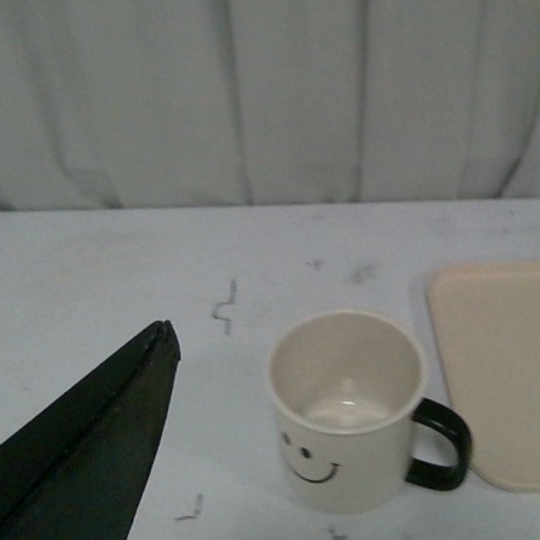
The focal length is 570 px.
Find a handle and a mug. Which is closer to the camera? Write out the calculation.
Handle: at (435, 476), depth ≈ 33.7 cm
Mug: at (346, 369), depth ≈ 39.4 cm
Comparison: 33.7 < 39.4
Closer: handle
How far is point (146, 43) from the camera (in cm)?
50.2
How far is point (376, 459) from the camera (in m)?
0.307
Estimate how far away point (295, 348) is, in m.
0.355
